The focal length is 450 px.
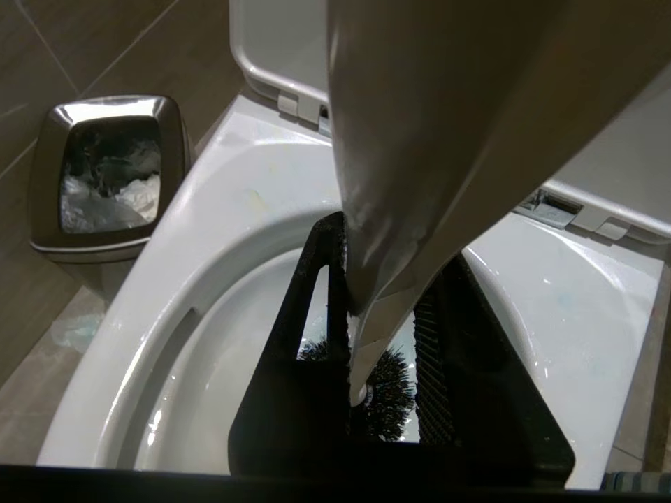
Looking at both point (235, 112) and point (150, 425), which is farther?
point (235, 112)

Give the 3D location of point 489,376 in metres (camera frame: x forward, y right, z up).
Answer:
(0.077, 0.026, -0.022)

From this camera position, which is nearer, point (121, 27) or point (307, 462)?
point (307, 462)

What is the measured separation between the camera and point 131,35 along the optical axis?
2.153 ft

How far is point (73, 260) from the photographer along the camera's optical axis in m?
0.509

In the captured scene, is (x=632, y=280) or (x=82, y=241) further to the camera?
(x=82, y=241)

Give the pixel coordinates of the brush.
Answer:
(402,139)

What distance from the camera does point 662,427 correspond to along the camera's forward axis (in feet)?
2.234

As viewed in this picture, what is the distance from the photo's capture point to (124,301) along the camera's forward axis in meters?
0.347

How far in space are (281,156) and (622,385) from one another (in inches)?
13.00

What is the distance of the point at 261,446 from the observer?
0.068 m

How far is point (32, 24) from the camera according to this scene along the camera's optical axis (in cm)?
51.8

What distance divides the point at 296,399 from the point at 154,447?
34.6cm

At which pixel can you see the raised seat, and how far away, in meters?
[653, 175], 0.313 meters

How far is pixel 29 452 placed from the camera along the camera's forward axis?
679 mm

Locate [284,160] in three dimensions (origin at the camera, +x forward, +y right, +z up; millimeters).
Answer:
(404, -46, 82)

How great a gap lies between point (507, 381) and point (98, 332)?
33.6 centimetres

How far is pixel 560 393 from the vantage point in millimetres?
332

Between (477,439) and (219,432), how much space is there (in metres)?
0.408

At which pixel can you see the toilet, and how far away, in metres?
[220, 210], 0.382 metres
